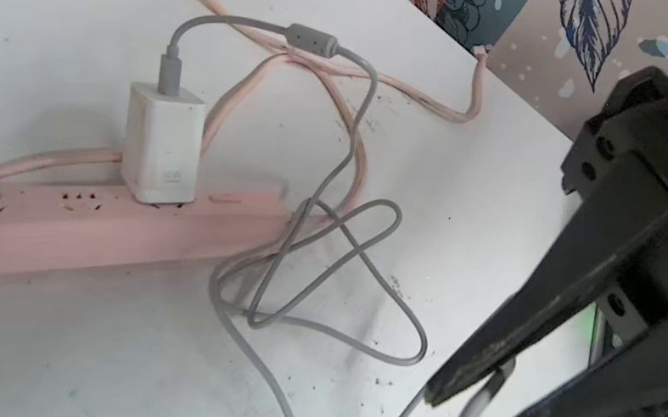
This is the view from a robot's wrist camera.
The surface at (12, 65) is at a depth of 40.6 centimetres.
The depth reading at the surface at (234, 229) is 36.5 centimetres.
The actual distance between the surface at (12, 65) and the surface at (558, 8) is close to 57.8 centimetres.
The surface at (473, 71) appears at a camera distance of 66.5 centimetres.
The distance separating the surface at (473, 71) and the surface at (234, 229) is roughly 41.1 centimetres.
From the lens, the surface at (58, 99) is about 40.6 centimetres away.
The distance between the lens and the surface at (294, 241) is 42.0 centimetres.
